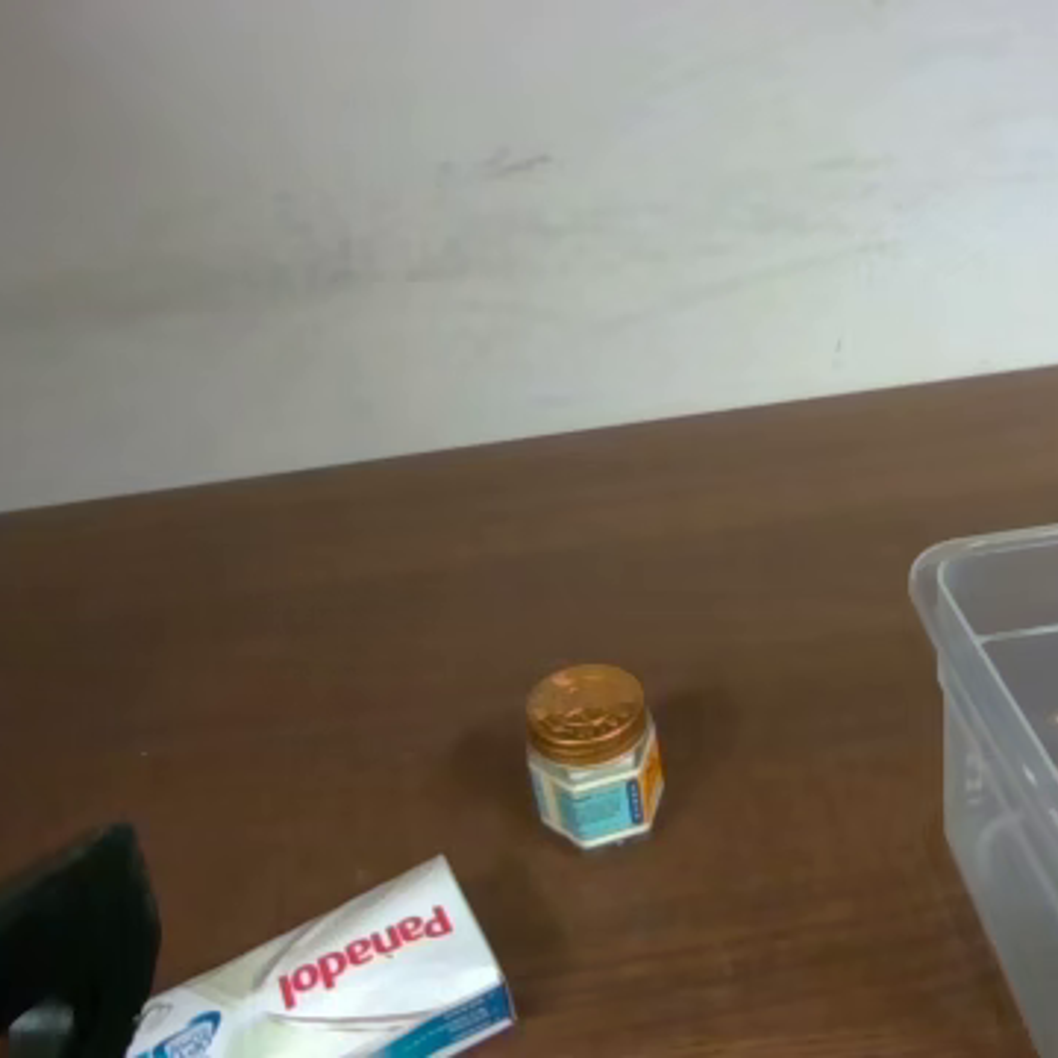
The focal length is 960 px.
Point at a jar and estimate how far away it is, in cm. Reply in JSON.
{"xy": [598, 777], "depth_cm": 30.8}
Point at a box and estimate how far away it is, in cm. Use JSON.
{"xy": [374, 983], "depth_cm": 25.9}
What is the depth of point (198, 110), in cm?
54.6
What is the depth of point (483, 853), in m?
0.329
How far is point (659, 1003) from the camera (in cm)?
27.0
